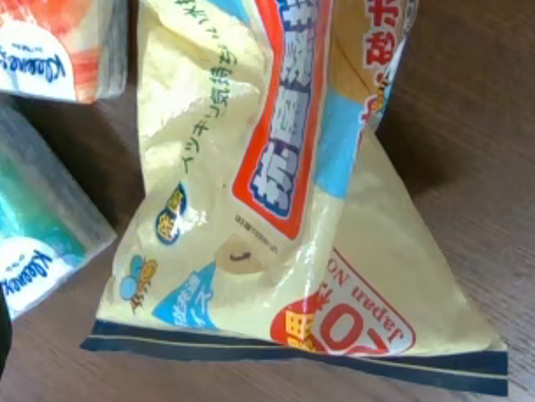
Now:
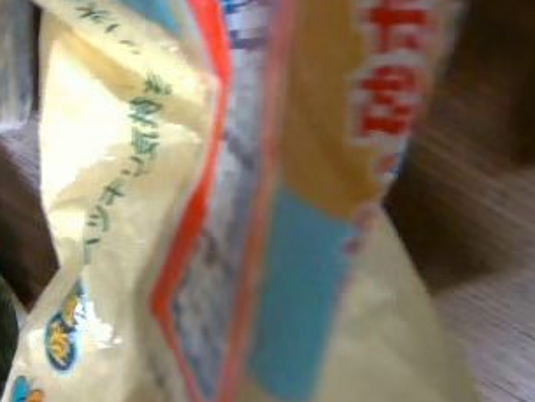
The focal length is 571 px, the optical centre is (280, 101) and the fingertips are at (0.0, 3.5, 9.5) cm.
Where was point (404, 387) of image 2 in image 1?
[391, 231]
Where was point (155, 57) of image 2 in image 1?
[229, 39]
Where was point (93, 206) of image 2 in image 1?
[187, 137]
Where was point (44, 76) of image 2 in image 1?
[142, 56]
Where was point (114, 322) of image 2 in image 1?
[207, 206]
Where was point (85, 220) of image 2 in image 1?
[181, 147]
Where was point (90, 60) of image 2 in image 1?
[178, 44]
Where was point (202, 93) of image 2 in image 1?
[261, 61]
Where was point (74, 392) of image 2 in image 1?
[180, 254]
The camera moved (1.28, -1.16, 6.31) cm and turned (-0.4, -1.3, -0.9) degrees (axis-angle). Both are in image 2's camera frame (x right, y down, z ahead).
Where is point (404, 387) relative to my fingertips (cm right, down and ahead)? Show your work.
Same point in image 1: (391, 231)
Lens distortion: small
Without the rotation = (391, 231) rotated by (0.4, 1.3, 0.9) degrees = (402, 229)
Parallax in y = 229 − 387 = -158 px
Pixels from centre = 229 − 101 = 128 px
Depth = (focal length × move down − pixels from centre × move ahead) ÷ parallax = (571 × (-1.16) − 128 × 6.31) ÷ (-158) = (-662.36 − 807.68) ÷ (-158) = -1470.04 ÷ (-158) = 9.3 cm
Right of the camera = (x − centre x) × depth ÷ focal length = (404 − 280) × 9.3 ÷ 571 = 2.0 cm
Down from the camera = (y − centre y) × depth ÷ focal length = (387 − 101) × 9.3 ÷ 571 = 4.7 cm
From the fingertips = (right, down, depth) − fingertips = (2.0, 4.7, 9.3) − (0.0, 3.5, 9.5) = (2.0, 1.2, -0.2) cm
Between the fingers? maybe
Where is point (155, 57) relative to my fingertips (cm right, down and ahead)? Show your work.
Same point in image 1: (229, 39)
Lens distortion: small
Without the rotation = (229, 39) rotated by (0.4, 1.3, 0.9) degrees = (243, 34)
Parallax in x = 243 − 155 = 88 px
Pixels from centre = 243 − 280 = -37 px
Depth = (focal length × move right − pixels from centre × move ahead) ÷ parallax = (571 × 1.28 − (-37) × 6.31) ÷ 88 = (730.88 − (-233.47)) ÷ 88 = 964.35 ÷ 88 = 11.0 cm
Right of the camera = (x − centre x) × depth ÷ focal length = (155 − 280) × 11.0 ÷ 571 = -2.4 cm
Down from the camera = (y − centre y) × depth ÷ focal length = (57 − 101) × 11.0 ÷ 571 = -0.8 cm
From the fingertips = (right, down, depth) − fingertips = (-2.4, -0.8, 11.0) − (0.0, 3.5, 9.5) = (-2.4, -4.3, 1.5) cm
Between the fingers? no
